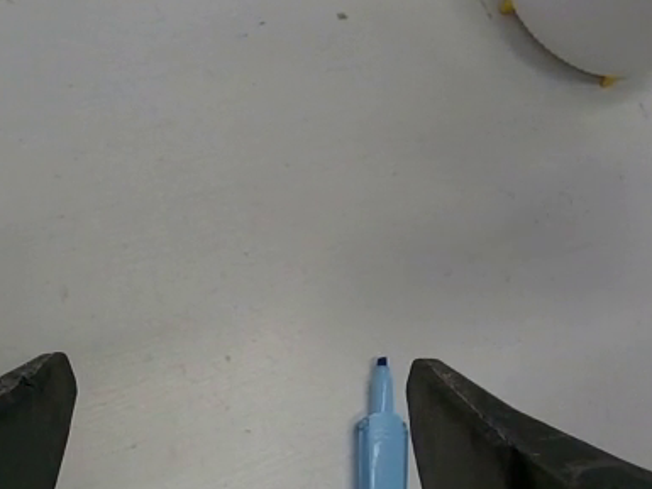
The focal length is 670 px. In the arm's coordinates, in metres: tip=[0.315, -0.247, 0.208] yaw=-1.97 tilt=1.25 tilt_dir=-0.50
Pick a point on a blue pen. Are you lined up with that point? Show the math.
Blue pen: pixel (381, 434)
Spot straight below the gripper: (146, 462)
Gap right in the image ~ 0.117 m
Gap up in the image ~ 0.016 m
Image right, in the arm's axes = (cos(yaw), sin(yaw)) = (cos(-1.97), sin(-1.97)) = (-0.389, -0.921)
Image up, in the arm's axes = (-sin(yaw), cos(yaw)) = (0.921, -0.389)
Move = gap right * image right + gap up * image up = 0.117 * (-0.389, -0.921) + 0.016 * (0.921, -0.389) = (-0.031, -0.114) m
New position = tip + move = (0.315, -0.247) + (-0.031, -0.114) = (0.284, -0.361) m
Distance to move = sqrt((-0.031)**2 + (-0.114)**2) = 0.118 m
Lined up (within 0.02 m)? 0.118 >= 0.02, so no
